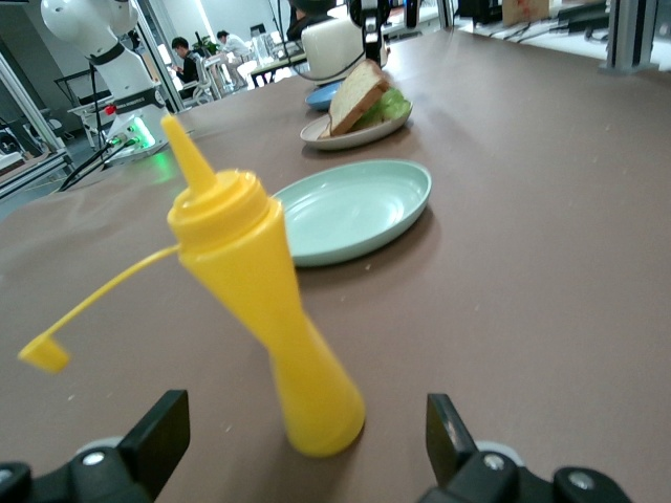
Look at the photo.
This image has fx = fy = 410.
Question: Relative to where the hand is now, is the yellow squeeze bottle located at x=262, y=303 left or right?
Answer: left

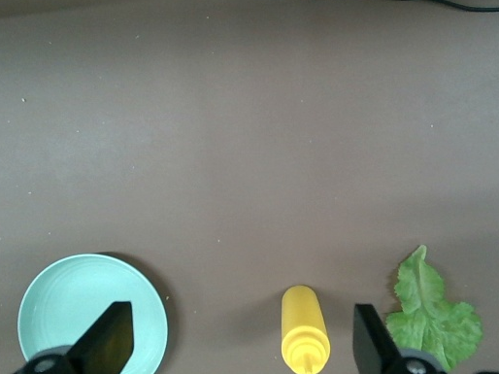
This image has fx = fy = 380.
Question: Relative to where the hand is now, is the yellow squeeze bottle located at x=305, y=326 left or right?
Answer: right

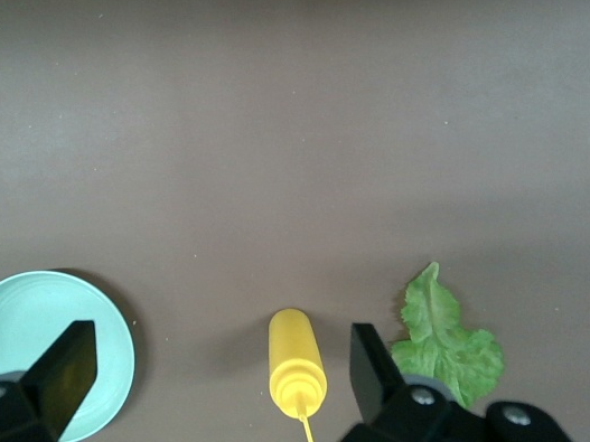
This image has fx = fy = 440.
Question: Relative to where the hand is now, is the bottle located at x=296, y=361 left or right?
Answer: right

